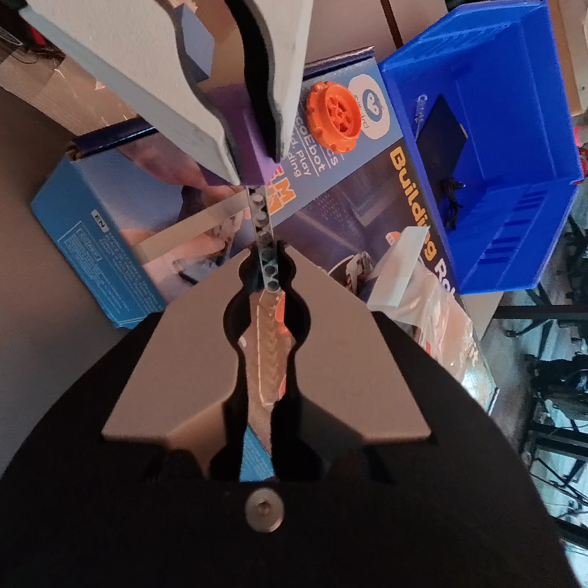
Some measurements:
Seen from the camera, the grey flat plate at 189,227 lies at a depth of 128 millimetres.
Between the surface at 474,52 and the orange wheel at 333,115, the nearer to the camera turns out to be the orange wheel at 333,115.
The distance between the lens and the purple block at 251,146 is 100 millimetres.
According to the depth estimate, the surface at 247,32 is 79 millimetres from the camera.
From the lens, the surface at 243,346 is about 148 millimetres away.
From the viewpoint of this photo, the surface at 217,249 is 142 millimetres away.
